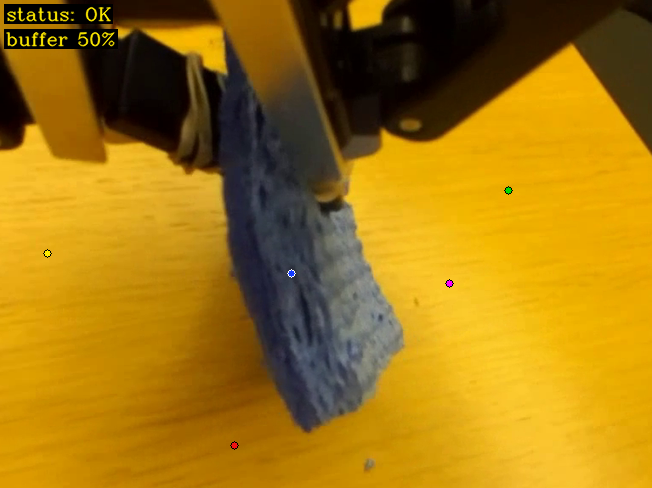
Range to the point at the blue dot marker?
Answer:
Approximately 14.4 centimeters.
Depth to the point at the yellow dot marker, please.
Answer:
I'd say 20.3 centimeters.
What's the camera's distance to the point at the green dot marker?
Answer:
25.5 centimeters or so.
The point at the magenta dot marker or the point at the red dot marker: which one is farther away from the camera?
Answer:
It's the point at the magenta dot marker.
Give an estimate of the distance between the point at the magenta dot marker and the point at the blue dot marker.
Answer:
Estimated: 9.7 centimeters.
